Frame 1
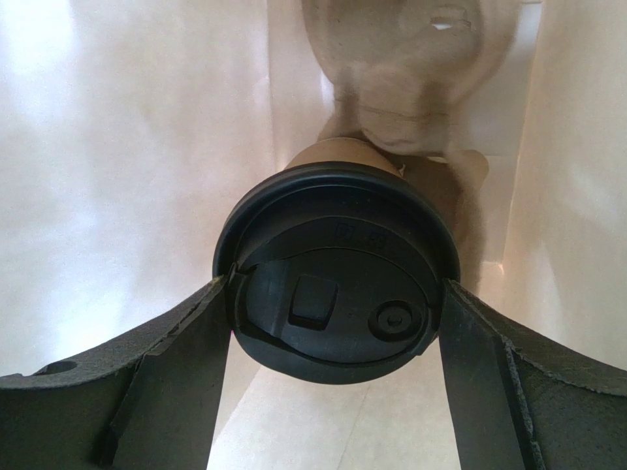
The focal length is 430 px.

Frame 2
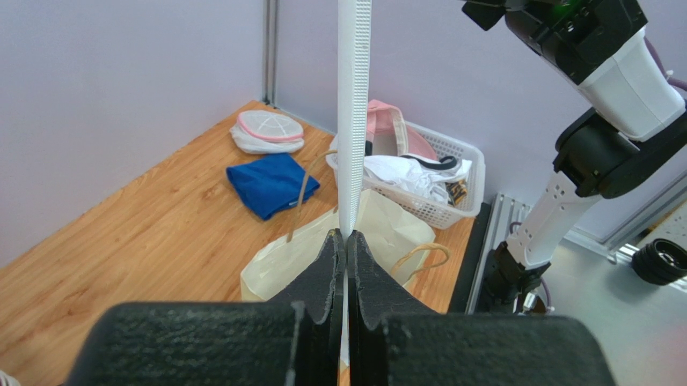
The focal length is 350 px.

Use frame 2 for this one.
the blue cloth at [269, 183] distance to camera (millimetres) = 771
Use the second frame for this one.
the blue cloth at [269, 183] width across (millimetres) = 161
